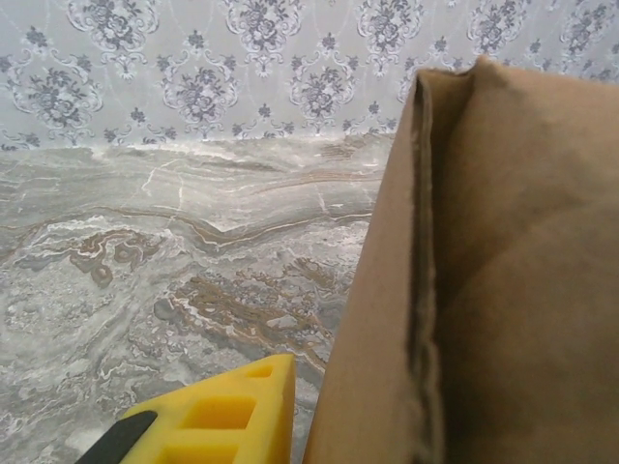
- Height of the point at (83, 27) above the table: 9 cm
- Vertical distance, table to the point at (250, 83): 4 cm
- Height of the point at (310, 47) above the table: 7 cm
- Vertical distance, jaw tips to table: 9 cm
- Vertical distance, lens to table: 18 cm
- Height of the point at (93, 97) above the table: 3 cm
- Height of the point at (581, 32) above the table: 9 cm
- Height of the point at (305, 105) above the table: 2 cm
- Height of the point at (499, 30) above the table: 9 cm
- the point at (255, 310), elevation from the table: 0 cm
